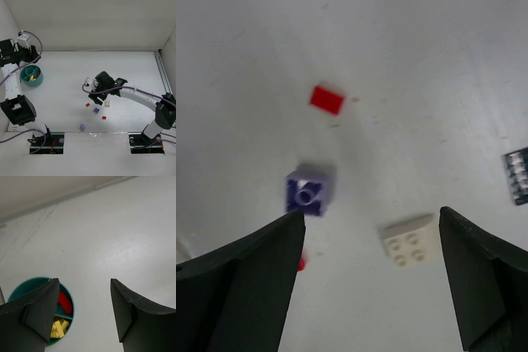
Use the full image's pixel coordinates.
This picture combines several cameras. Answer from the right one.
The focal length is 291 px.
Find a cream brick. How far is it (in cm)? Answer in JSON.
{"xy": [408, 244], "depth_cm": 24.6}
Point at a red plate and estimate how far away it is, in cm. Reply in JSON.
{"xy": [327, 100], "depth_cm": 22.6}
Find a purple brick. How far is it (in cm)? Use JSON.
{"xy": [308, 192], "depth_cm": 23.1}
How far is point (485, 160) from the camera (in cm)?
24.5
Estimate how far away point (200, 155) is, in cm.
24.4
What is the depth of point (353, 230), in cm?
26.3
